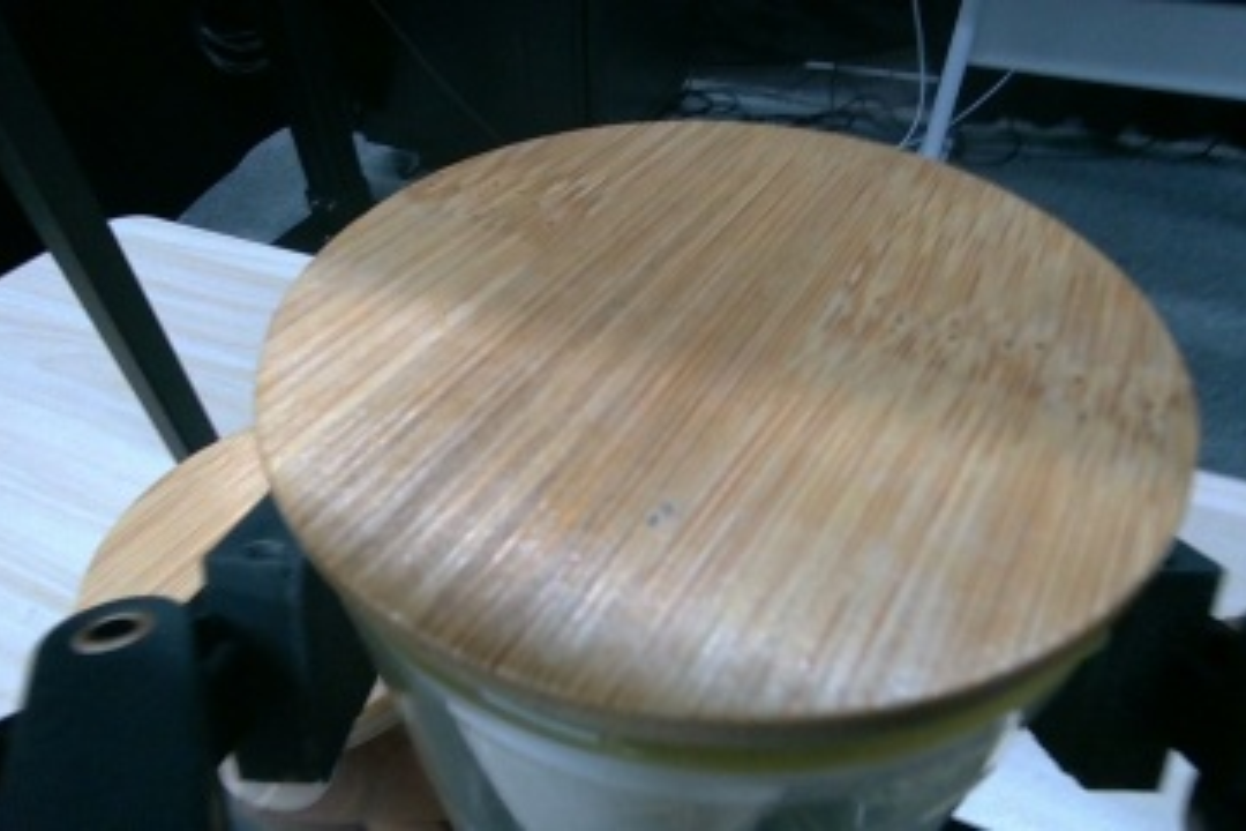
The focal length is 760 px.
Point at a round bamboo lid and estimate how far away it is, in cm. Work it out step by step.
Location: (725, 417)
Endpoints: (261, 431), (1195, 431)
Span in the image = 1195 − 261 = 934 px
Actual span ≈ 5.2 cm
Depth = focal length × actual span ÷ span in the image = 760 × 5.2 ÷ 934 = 4.2 cm
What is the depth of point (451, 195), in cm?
6.3
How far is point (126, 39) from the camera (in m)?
1.187
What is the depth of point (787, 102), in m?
1.978
